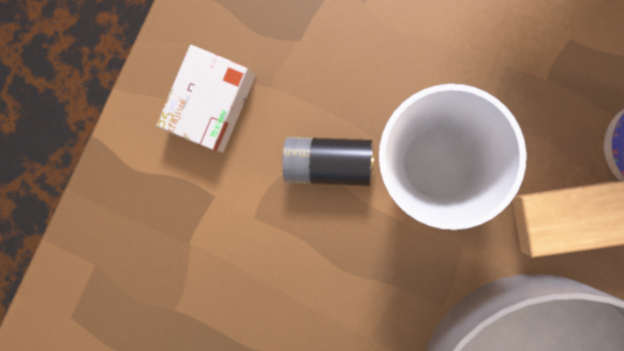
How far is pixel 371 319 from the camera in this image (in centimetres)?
44.6

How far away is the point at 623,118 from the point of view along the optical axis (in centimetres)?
40.1

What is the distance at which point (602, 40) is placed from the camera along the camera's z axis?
42.7 centimetres

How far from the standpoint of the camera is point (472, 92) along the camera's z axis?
0.332 m

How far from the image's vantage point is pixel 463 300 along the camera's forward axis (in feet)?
1.412

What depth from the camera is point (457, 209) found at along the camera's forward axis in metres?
0.375

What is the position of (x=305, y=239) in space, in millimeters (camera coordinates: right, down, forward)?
(-5, 47, 454)

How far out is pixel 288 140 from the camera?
0.430m

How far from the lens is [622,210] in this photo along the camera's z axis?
1.275ft

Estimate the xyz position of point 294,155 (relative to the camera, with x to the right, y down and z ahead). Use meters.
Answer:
(-0.012, -0.014, 0.423)

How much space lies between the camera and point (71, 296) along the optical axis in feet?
1.566

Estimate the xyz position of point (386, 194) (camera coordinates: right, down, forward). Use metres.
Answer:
(0.055, 0.014, 0.446)
